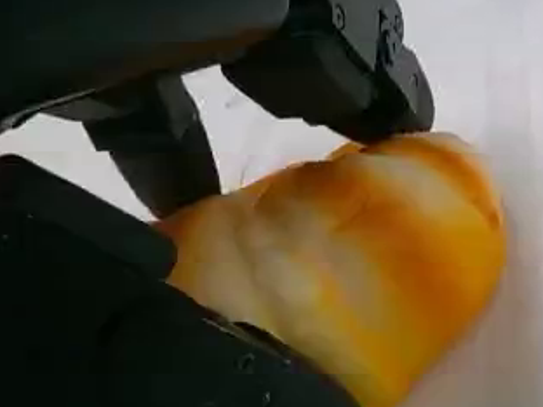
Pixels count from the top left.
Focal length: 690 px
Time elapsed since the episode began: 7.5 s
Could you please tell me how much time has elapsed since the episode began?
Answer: 7.5 seconds
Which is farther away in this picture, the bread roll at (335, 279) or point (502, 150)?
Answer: point (502, 150)
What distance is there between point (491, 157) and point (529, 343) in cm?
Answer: 6
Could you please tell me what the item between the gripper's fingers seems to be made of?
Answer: Possibly bread or dough
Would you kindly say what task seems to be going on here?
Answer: The gripper seems to be grasping or picking up a soft-looking item.
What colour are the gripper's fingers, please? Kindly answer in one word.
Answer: Black
